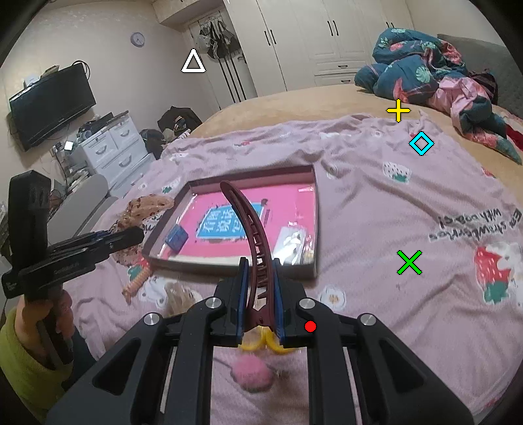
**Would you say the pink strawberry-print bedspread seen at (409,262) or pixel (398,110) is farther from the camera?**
pixel (398,110)

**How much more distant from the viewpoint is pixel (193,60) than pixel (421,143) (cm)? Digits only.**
208

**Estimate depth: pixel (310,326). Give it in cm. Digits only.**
7

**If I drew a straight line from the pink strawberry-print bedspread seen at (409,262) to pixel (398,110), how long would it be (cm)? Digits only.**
81

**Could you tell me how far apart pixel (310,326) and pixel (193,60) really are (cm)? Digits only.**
371

